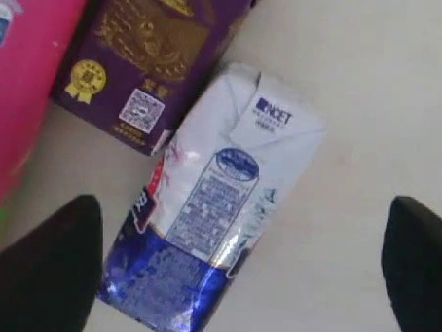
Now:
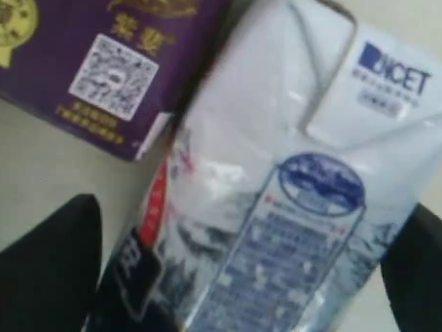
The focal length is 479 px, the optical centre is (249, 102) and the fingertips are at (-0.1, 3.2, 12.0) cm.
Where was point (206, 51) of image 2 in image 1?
[192, 98]
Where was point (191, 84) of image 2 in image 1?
[181, 115]
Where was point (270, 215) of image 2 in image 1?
[211, 177]
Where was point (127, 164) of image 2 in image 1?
[146, 157]
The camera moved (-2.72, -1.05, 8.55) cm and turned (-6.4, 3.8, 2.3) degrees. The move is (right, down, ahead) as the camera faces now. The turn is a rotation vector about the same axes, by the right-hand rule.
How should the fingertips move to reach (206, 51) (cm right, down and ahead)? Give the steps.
In image 1: (192, 98)
Lens distortion: small
Without the rotation = (192, 98) rotated by (6.4, -3.8, -2.3) degrees = (158, 47)
Parallax in x = 158 - 206 = -48 px
Pixels from centre = 158 - 249 = -91 px
Depth = (focal length * move right - pixels from centre * move ahead) / parallax = (479 * (-2.72) - (-91) * 8.55) / (-48) = (-1302.88 - (-778.05)) / (-48) = -524.83 / (-48) = 10.9 cm
Right of the camera = (x - centre x) * depth / focal length = (206 - 249) * 10.9 / 479 = -1.0 cm
Down from the camera = (y - centre y) * depth / focal length = (51 - 102) * 10.9 / 479 = -1.2 cm
From the fingertips = (right, down, depth) - fingertips = (-1.0, -1.2, 10.9) - (-0.1, 3.2, 12.0) = (-0.9, -4.4, -1.1) cm
Would closing now pinch that exact spot? no
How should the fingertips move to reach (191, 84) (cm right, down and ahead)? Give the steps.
In image 1: (181, 115)
Lens distortion: small
Without the rotation = (181, 115) rotated by (6.4, -3.8, -2.3) degrees = (147, 65)
Parallax in x = 147 - 191 = -44 px
Pixels from centre = 147 - 249 = -102 px
Depth = (focal length * move right - pixels from centre * move ahead) / parallax = (479 * (-2.72) - (-102) * 8.55) / (-44) = (-1302.88 - (-872.1)) / (-44) = -430.78 / (-44) = 9.8 cm
Right of the camera = (x - centre x) * depth / focal length = (191 - 249) * 9.8 / 479 = -1.2 cm
Down from the camera = (y - centre y) * depth / focal length = (84 - 102) * 9.8 / 479 = -0.4 cm
From the fingertips = (right, down, depth) - fingertips = (-1.2, -0.4, 9.8) - (-0.1, 3.2, 12.0) = (-1.1, -3.6, -2.2) cm
Would closing now pinch that exact spot? no
